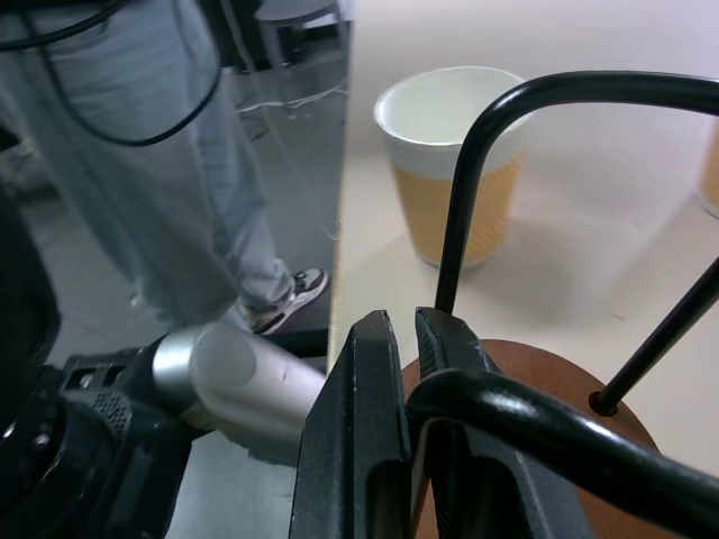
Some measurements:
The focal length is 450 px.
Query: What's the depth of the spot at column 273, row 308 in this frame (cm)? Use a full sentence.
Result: The estimated depth of the spot at column 273, row 308 from the camera is 116.9 centimetres.
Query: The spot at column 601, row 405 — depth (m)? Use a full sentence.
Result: The z-distance from the camera to the spot at column 601, row 405 is 0.163 metres.
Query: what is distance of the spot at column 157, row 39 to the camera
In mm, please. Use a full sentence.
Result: The range from the camera to the spot at column 157, row 39 is 536 millimetres.
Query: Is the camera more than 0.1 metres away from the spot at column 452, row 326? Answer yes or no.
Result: no
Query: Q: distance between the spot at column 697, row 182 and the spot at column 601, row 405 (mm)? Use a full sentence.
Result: The estimated distance from the spot at column 601, row 405 to the spot at column 697, row 182 is 189 millimetres.
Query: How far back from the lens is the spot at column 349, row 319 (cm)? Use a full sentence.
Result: Looking through the camera, the spot at column 349, row 319 is about 24.5 centimetres away.
